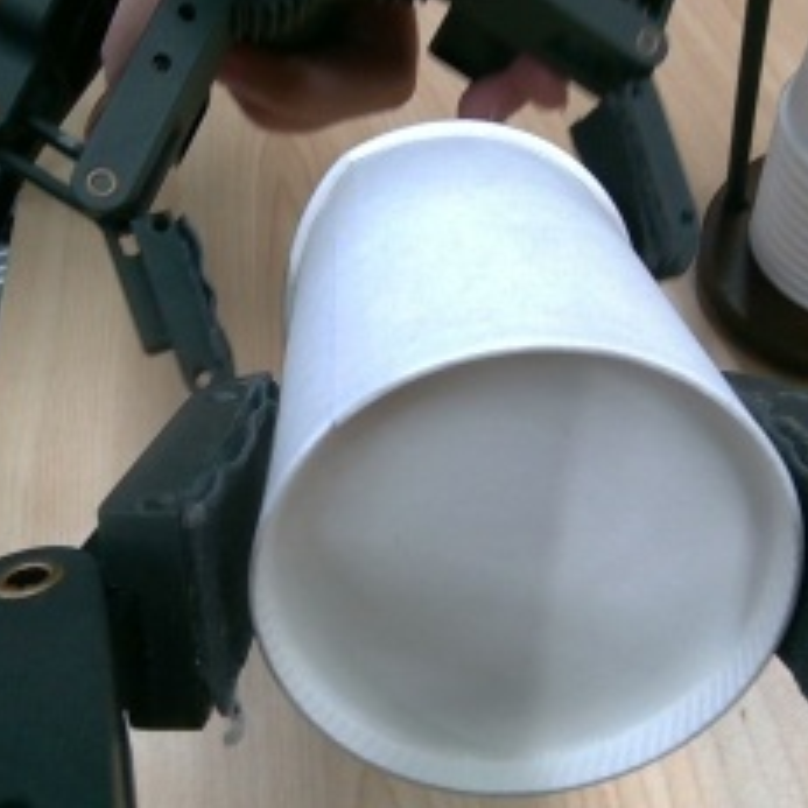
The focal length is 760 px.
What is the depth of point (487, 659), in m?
0.075
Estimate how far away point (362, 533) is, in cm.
7.0
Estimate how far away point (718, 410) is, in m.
0.066
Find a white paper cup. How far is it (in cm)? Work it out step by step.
Location: (529, 547)
Endpoints: (276, 432), (790, 497)
Size in pixels = √((790 − 276)² + (497 − 432)²) = 518 px
Physical size ≈ 4.8 cm
Distance from the camera = focal length × physical size ÷ size in pixels = 760 × 4.8 ÷ 518 = 7.0 cm
